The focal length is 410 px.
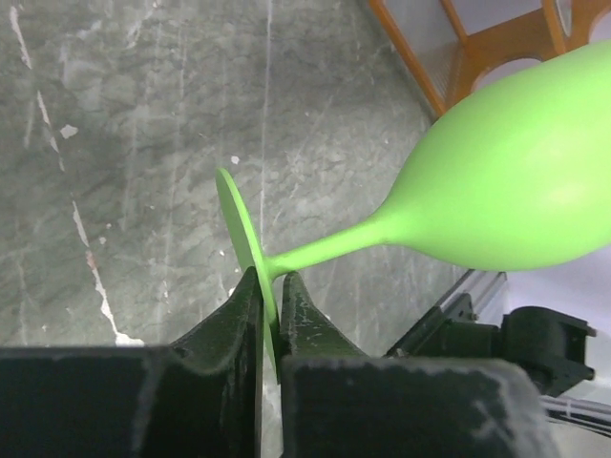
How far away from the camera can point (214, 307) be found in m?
0.27

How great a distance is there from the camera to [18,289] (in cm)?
19.1

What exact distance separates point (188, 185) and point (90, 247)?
0.242 feet

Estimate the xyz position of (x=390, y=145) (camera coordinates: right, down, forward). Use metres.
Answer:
(0.097, -0.095, 0.471)

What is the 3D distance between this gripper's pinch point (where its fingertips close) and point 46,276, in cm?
13.0

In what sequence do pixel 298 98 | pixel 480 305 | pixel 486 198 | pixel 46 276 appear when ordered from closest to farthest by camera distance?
pixel 486 198
pixel 46 276
pixel 298 98
pixel 480 305

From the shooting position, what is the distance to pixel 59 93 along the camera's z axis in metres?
0.21

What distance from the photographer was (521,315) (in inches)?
17.60

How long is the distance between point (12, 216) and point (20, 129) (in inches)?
1.70

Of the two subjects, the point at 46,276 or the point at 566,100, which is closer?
the point at 566,100

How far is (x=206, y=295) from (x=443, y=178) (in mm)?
180

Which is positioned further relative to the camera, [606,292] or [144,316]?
[606,292]

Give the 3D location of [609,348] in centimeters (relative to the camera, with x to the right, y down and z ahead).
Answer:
(30.2, 11.9, 41.1)

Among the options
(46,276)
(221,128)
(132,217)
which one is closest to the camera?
(46,276)

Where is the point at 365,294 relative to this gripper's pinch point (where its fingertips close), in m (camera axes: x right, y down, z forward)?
(0.068, 0.046, 0.259)

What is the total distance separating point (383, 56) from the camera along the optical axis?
47.5 cm

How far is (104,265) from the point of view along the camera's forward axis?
0.727 feet

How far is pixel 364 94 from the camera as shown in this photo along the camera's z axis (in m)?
0.44

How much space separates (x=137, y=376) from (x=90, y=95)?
234mm

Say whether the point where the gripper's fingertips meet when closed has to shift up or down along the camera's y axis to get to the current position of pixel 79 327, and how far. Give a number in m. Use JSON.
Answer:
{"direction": "down", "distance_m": 0.033}

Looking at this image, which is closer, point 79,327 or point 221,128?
point 79,327

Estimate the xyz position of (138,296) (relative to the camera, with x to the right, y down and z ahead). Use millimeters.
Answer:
(-96, 39, 235)

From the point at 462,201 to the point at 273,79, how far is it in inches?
9.34

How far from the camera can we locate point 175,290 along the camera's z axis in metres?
0.25

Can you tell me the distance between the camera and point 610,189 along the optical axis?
0.457 feet

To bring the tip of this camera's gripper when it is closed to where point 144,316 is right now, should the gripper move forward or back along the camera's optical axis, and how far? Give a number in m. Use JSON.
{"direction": "forward", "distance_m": 0.088}

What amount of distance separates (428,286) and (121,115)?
15.82 inches
